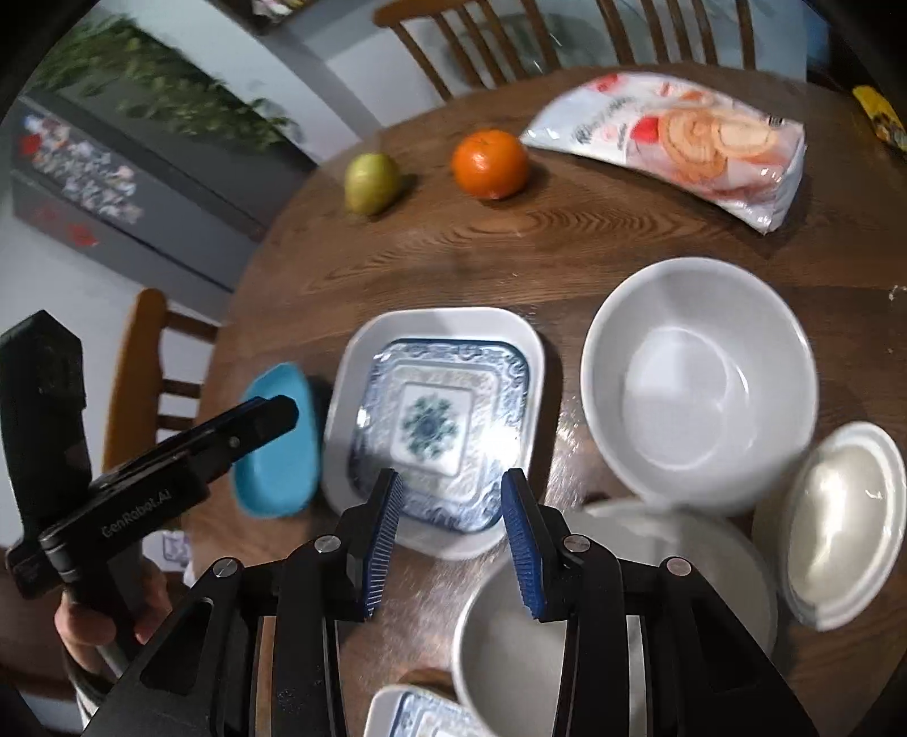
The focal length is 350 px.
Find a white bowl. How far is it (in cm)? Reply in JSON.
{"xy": [700, 385], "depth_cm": 15.3}
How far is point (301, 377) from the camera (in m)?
0.26
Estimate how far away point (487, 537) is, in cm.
18.9
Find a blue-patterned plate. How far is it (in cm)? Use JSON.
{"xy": [442, 410], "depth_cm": 22.2}
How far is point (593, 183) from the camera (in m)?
0.22
